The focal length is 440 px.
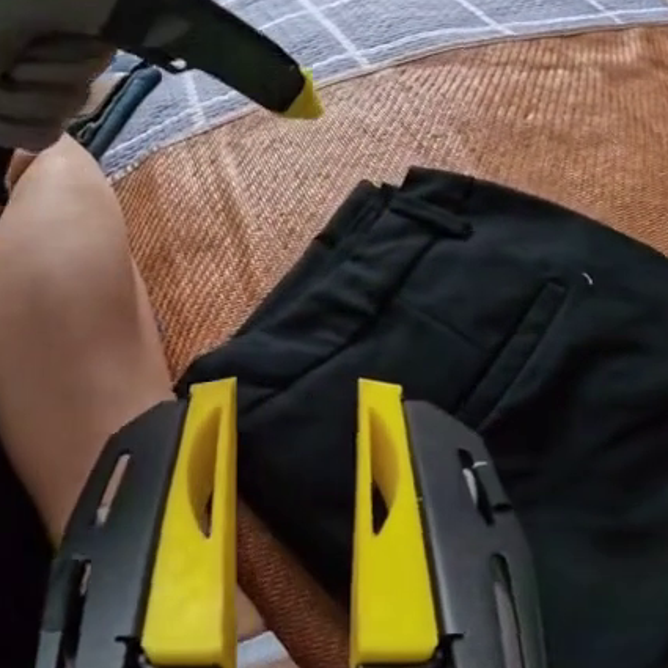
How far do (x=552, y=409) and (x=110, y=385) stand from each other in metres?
0.239

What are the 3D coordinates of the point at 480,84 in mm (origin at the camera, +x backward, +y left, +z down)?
(-388, -143, -247)

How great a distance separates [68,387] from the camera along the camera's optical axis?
20.0cm

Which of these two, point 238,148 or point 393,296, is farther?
point 238,148

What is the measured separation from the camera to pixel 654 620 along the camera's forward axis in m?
0.163

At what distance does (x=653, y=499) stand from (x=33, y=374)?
33.7 centimetres

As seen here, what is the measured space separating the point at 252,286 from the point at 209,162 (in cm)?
15.1

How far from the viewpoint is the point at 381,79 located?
1.336ft

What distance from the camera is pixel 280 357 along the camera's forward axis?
247 millimetres

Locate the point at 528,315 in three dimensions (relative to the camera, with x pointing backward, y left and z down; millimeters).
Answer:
(-244, -113, -13)

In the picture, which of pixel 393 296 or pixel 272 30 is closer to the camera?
pixel 393 296

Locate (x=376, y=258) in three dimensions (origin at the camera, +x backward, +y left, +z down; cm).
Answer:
(-28.1, -2.7, -4.9)

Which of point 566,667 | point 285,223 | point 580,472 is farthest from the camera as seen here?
point 285,223

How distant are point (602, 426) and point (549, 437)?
34 mm

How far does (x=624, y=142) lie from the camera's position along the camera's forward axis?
1.085 ft

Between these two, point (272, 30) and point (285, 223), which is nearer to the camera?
point (285, 223)

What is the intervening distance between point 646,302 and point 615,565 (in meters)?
0.161

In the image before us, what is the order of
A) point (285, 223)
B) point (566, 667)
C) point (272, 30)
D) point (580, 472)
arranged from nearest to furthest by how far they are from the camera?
1. point (566, 667)
2. point (580, 472)
3. point (285, 223)
4. point (272, 30)

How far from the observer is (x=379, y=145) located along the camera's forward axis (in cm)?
36.0

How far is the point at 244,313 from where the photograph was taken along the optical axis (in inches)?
11.50

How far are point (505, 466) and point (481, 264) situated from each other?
12.0 centimetres

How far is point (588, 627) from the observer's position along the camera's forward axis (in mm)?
169

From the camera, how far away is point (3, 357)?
18.9cm
